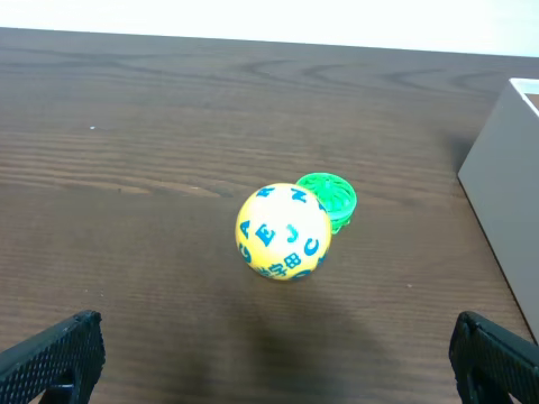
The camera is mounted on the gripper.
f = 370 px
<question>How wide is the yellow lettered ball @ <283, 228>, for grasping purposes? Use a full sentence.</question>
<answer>To fit around the yellow lettered ball @ <283, 228>, the fingers should spread 2.4 inches.</answer>
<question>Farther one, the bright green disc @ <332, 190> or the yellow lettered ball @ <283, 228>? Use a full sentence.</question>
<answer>Comparing the bright green disc @ <332, 190> with the yellow lettered ball @ <283, 228>, the object at greater depth is the bright green disc.</answer>
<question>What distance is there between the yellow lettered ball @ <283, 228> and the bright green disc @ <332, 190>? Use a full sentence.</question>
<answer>Taking depth into account, the yellow lettered ball @ <283, 228> and the bright green disc @ <332, 190> are 3.3 inches apart.</answer>
